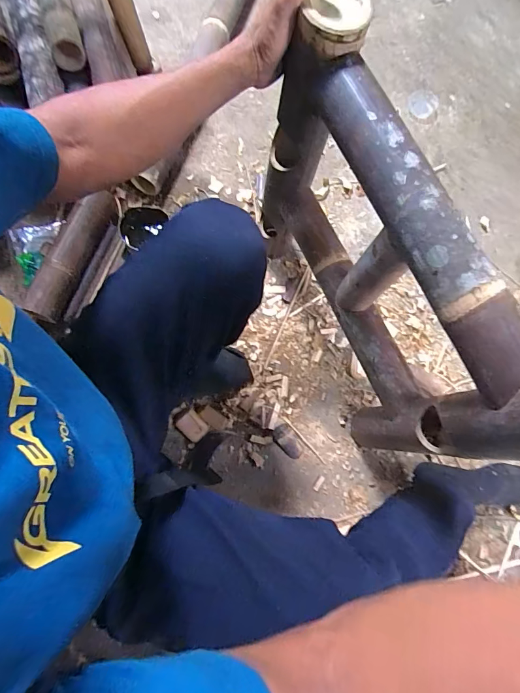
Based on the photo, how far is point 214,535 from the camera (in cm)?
44.9

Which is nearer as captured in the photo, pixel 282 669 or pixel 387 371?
pixel 282 669

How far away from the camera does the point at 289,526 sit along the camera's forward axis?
0.48m

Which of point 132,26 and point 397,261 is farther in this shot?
point 132,26

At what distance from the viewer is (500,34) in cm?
106.2

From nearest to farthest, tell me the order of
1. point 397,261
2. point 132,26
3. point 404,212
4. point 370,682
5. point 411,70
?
point 370,682 → point 404,212 → point 397,261 → point 132,26 → point 411,70

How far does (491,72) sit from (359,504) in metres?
1.20

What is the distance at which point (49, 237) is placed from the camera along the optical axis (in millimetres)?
797

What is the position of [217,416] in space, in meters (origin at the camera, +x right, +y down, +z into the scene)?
(-0.086, 0.143, 0.759)

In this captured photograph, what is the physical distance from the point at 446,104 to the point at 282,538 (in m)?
1.14

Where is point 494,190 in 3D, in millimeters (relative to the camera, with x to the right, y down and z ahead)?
(594, -397, 943)

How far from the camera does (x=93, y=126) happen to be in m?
0.37

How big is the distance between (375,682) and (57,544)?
0.21m

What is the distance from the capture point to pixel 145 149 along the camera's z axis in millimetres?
408

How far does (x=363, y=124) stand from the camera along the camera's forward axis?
0.39 meters

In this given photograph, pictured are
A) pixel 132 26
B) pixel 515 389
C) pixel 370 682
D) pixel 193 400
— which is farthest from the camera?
pixel 132 26

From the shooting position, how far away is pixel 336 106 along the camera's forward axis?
0.41 metres

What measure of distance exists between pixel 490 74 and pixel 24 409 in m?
1.37

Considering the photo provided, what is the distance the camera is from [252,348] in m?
0.80

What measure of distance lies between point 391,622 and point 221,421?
1.832ft

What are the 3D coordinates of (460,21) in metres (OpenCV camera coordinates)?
(0.572, -0.926, 1.060)

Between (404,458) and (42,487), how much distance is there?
0.70 m
